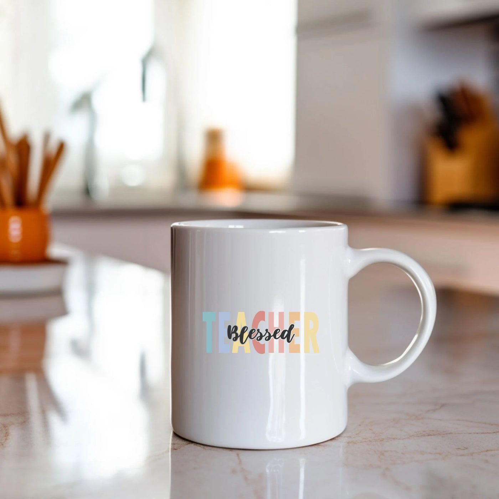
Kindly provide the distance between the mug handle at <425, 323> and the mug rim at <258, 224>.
10.0 cm
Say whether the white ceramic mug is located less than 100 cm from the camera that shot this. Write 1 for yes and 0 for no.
1
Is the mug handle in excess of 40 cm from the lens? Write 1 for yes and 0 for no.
1
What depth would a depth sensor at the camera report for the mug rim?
58.0 cm
